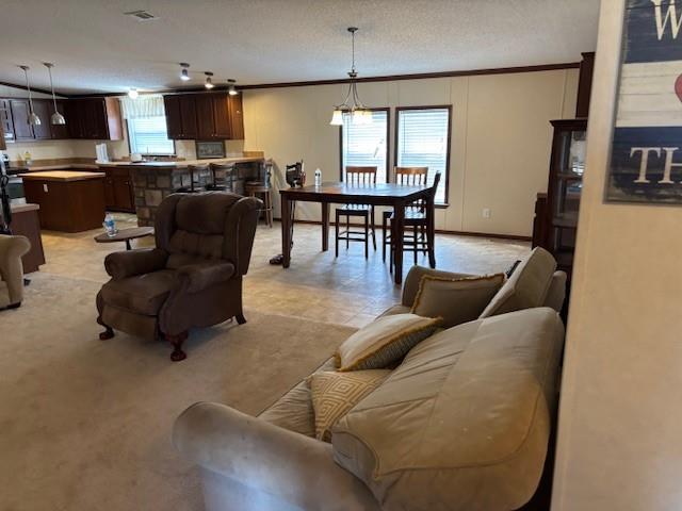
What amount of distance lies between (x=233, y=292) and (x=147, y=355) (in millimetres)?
716

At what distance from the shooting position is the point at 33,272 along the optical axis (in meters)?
4.95

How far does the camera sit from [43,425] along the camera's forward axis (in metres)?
2.33

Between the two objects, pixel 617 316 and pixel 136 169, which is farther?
pixel 136 169

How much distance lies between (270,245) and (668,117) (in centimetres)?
571

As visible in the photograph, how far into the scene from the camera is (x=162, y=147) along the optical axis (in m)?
9.06

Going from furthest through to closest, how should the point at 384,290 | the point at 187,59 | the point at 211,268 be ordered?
the point at 187,59 > the point at 384,290 > the point at 211,268

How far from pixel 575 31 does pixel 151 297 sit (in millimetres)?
4244

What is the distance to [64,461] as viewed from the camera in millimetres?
2070

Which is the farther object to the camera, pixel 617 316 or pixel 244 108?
pixel 244 108

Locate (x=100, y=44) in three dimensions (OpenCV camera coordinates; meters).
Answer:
(-2.86, -2.52, 5.56)

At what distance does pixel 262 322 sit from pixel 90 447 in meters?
1.61

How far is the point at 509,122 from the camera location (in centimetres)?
618

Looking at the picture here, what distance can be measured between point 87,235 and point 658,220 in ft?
24.1

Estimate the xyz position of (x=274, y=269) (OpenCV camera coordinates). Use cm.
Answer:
(-73, 16, 510)

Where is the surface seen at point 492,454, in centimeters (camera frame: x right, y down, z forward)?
(27, 35, 82)

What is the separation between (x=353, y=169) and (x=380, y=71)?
1471 mm

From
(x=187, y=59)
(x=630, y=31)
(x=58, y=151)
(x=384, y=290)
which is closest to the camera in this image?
(x=630, y=31)

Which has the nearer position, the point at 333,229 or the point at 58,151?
the point at 333,229

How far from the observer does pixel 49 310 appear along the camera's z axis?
3898 mm

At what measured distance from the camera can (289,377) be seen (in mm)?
2787

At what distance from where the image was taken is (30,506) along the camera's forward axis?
1819mm

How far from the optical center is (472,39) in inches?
186
